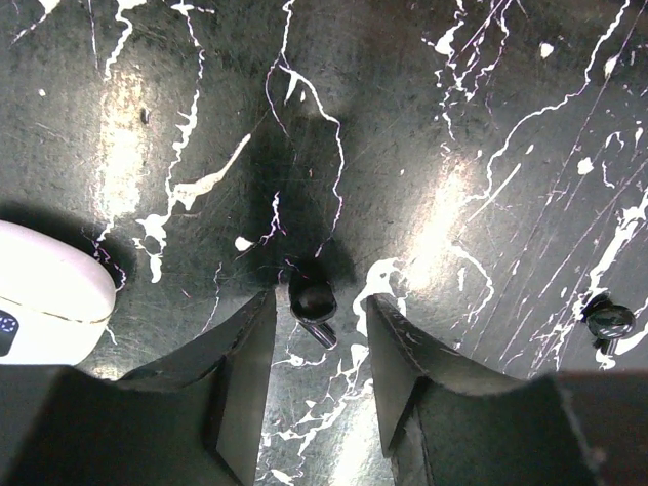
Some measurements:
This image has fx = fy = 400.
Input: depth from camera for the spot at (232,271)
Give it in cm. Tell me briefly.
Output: Roughly 15.1 cm.
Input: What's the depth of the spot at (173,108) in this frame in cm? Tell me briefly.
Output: Looks like 12.7 cm.
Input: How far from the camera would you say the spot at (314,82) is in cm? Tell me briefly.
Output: About 13.0 cm from the camera.
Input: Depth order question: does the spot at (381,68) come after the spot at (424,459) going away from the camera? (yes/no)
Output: Yes
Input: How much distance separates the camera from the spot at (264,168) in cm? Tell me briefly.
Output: Looks like 13.8 cm.
